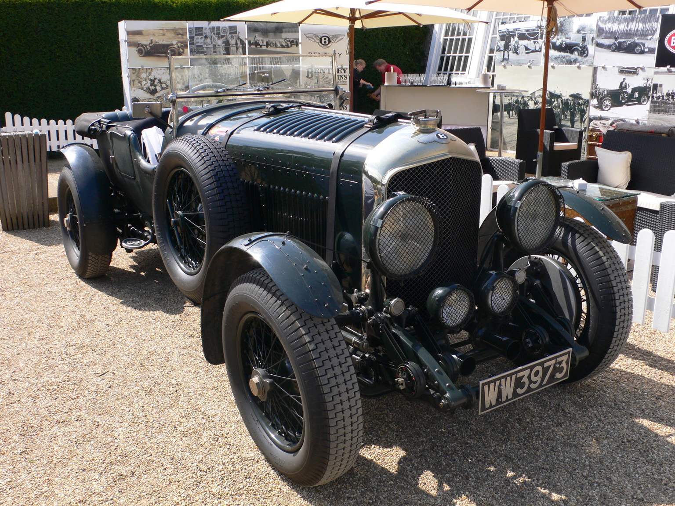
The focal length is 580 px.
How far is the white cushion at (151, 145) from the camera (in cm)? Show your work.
Opposite edges: (156, 126), (150, 163)
Physical span: about 25.7 cm
Span in pixels = sqrt((156 - 150)^2 + (163 - 126)^2) = 37 px
Distance = focal length * physical span / span in pixels = 580 * 25.7 / 37 = 402.9 cm
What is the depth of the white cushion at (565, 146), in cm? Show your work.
Opposite edges: (553, 146), (578, 146)
Physical span: about 33.6 cm
Span in pixels = 578 - 553 = 25 px
Distance = focal length * physical span / span in pixels = 580 * 33.6 / 25 = 779.5 cm
